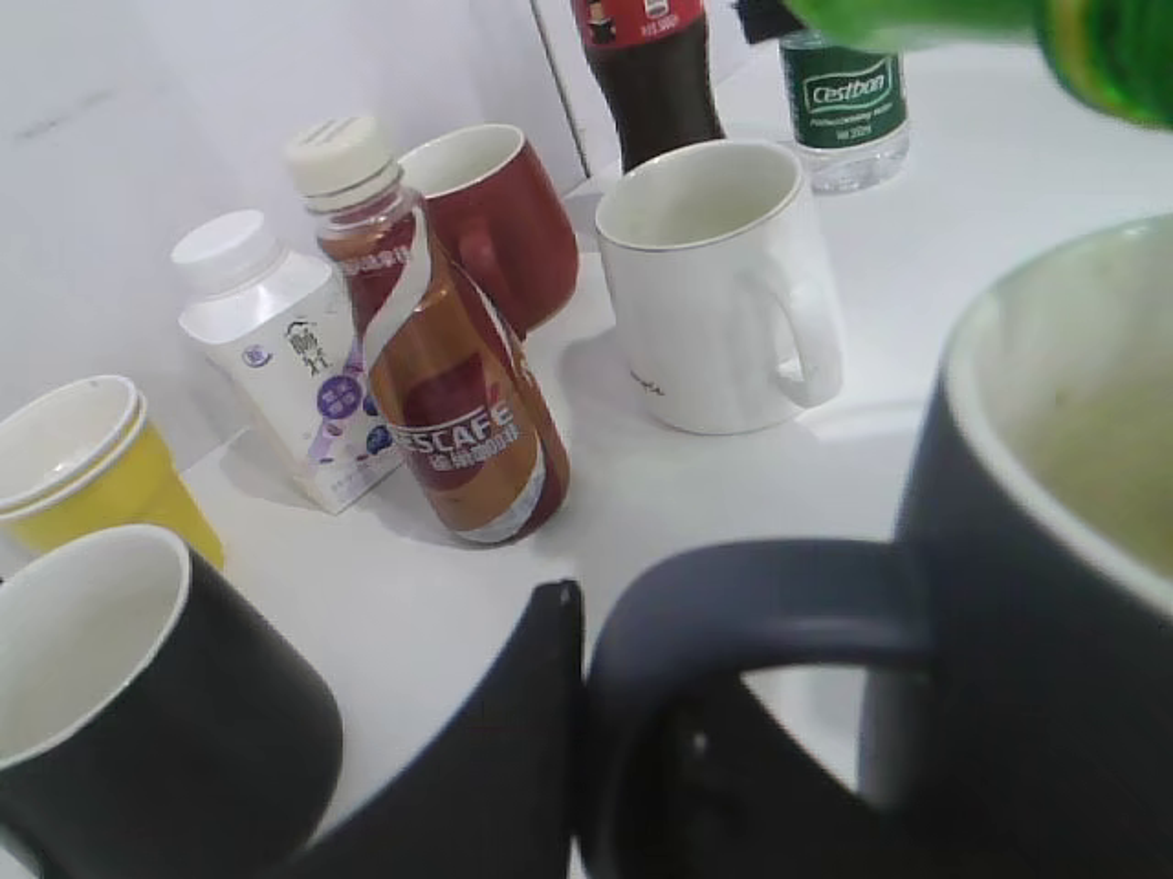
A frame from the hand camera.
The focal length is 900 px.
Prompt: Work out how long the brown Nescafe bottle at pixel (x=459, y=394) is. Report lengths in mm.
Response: 161 mm

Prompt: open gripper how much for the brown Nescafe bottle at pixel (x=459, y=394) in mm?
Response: 47 mm

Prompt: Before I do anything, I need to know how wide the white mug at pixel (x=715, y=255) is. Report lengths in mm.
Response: 82 mm

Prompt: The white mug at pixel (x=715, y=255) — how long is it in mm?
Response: 119 mm

